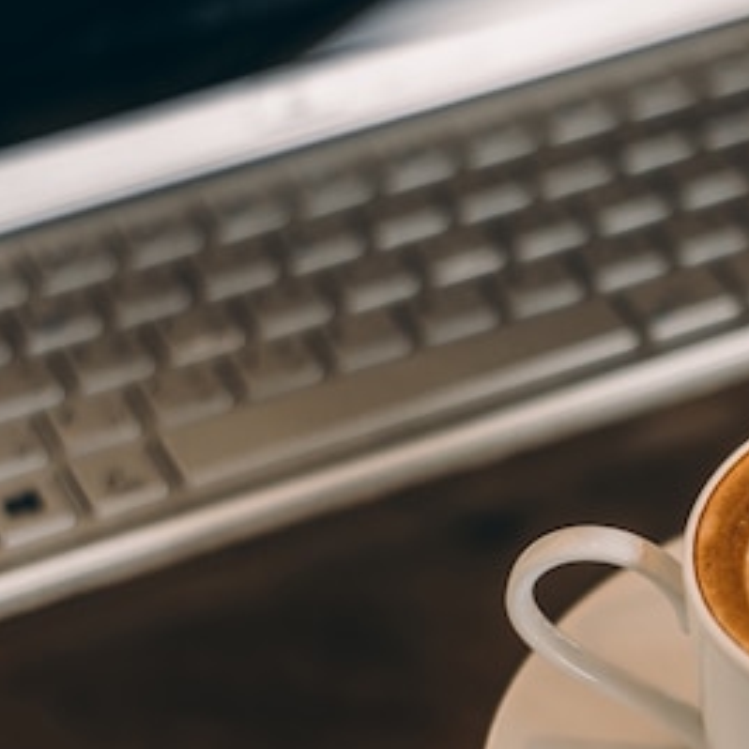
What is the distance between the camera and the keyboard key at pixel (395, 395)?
0.635 m.
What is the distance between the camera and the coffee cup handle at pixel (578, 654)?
0.536 m.
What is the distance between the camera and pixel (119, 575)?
0.610 m.
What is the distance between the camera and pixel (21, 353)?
0.647 m.
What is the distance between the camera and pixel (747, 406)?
0.661 m.
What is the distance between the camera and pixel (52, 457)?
0.619 m.
